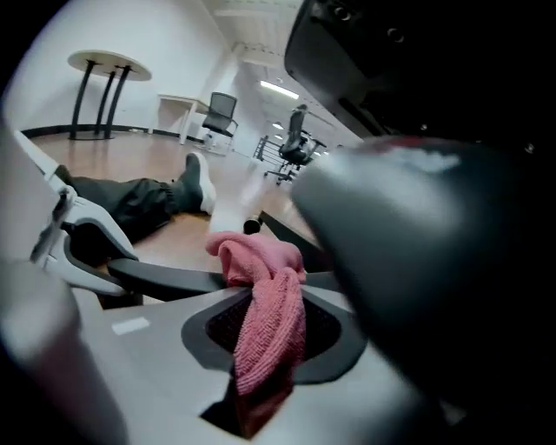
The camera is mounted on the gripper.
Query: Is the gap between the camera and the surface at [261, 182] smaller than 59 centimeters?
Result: no
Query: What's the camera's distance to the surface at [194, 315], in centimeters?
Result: 5.0 centimeters
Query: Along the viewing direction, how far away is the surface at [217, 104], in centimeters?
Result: 161.0 centimeters
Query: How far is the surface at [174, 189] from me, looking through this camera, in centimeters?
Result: 32.5 centimeters
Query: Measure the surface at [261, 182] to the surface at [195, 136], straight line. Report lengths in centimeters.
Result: 273.6 centimeters
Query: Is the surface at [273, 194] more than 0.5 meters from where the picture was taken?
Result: yes
